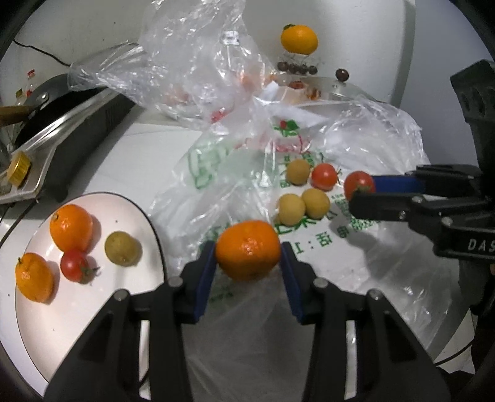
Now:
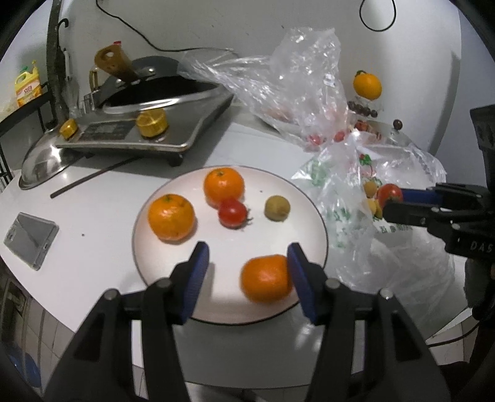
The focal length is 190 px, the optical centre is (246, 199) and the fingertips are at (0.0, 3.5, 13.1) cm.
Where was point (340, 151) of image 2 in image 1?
[242, 125]
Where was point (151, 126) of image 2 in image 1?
[14, 175]
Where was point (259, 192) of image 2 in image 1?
[114, 223]
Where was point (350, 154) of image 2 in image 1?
[260, 125]
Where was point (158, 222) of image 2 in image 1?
[21, 288]
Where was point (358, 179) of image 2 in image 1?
[272, 163]
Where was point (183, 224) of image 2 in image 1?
[33, 288]
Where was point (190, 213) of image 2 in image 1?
[41, 273]
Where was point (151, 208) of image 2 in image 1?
[16, 273]
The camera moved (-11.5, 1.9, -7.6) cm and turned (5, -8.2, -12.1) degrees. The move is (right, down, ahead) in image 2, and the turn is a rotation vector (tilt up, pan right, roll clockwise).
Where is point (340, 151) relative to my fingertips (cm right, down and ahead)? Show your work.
In image 1: (242, 125)
Lens distortion: too large to triangulate
Depth ~ 26.0 cm
Right of the camera ~ 14.4 cm
Down from the camera ~ -7.4 cm
Offset = (right, down, depth) - fingertips = (14.4, -7.4, 26.0) - (0.0, 3.5, 13.1) = (14.4, -10.9, 12.9) cm
Between the fingers? no
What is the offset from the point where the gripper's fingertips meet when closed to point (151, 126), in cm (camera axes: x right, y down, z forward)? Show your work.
In image 1: (14, 175)
Lens distortion: too large to triangulate
Depth ~ 19.1 cm
Right of the camera ~ -11.2 cm
Down from the camera ~ -8.7 cm
Offset = (right, down, depth) - fingertips = (-11.2, -8.7, 19.1) - (0.0, 3.5, 13.1) = (-11.2, -12.2, 6.0) cm
Between the fingers? no
